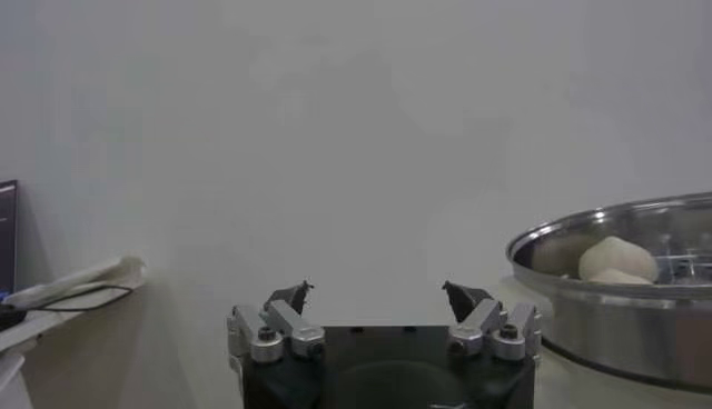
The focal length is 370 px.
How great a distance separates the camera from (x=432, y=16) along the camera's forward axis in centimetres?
64.4

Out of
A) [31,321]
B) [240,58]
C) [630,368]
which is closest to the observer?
[630,368]

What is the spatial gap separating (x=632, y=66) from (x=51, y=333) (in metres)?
1.22

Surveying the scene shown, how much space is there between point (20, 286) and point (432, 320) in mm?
834

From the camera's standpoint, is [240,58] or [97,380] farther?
[97,380]

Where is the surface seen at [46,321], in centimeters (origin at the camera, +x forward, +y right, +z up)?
(51.6, -44.4, -16.5)

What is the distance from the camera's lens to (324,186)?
2.247 feet

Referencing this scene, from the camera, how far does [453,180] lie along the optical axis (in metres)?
0.68

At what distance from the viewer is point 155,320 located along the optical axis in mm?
731

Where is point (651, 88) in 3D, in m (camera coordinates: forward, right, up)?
(0.645, 0.523, 0.209)

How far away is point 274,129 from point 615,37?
62.8 centimetres

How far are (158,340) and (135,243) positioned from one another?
20.3 cm

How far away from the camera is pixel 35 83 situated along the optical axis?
69.3 centimetres

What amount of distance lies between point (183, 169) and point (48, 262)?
34.4 centimetres

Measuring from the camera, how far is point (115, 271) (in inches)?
25.77

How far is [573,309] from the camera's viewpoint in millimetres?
293

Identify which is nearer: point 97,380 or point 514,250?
point 514,250

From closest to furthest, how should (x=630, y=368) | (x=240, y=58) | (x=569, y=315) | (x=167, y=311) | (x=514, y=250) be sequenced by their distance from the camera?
1. (x=630, y=368)
2. (x=569, y=315)
3. (x=514, y=250)
4. (x=240, y=58)
5. (x=167, y=311)

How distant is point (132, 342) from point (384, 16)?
2.632 feet

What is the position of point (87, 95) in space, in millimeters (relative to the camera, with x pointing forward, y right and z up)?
(687, -513, 211)

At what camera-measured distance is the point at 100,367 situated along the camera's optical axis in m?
0.75

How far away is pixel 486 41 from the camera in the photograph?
0.65m

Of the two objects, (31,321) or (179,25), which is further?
(179,25)
